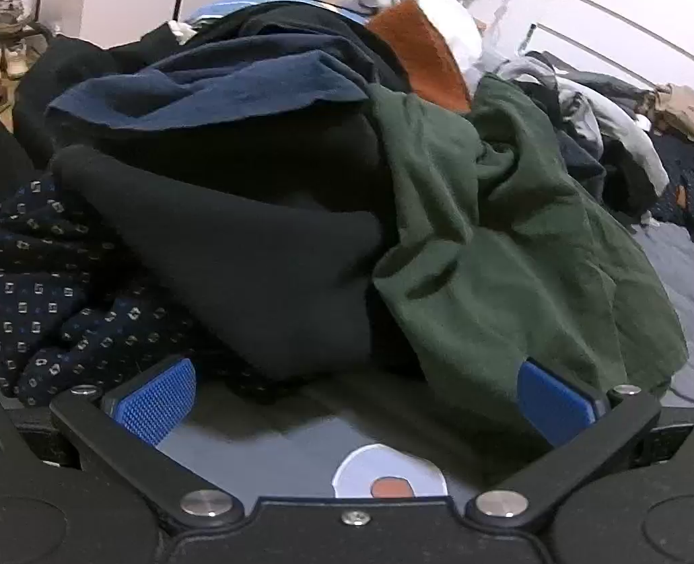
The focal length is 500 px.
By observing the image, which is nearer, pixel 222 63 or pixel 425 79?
pixel 222 63

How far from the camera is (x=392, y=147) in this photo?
24.8 cm

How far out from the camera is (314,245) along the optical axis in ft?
0.786

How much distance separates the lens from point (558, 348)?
274 millimetres

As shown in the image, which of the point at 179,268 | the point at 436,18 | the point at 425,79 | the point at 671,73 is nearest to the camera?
the point at 179,268

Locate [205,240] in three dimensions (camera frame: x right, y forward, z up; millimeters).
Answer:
(-63, 216, 18)

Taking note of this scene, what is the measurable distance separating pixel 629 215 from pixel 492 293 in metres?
0.494

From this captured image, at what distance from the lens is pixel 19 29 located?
1.305 meters

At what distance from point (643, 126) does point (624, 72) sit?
0.335m

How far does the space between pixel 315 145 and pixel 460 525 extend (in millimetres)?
200

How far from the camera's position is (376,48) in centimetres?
35.8

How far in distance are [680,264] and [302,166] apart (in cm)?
65.2

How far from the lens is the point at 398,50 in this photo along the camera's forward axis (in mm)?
457

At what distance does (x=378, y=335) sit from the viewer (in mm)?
275

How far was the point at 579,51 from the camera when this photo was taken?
4.827 feet

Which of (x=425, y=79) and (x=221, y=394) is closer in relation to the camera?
(x=221, y=394)

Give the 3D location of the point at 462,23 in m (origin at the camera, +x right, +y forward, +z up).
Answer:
(0.257, 0.988, 0.573)
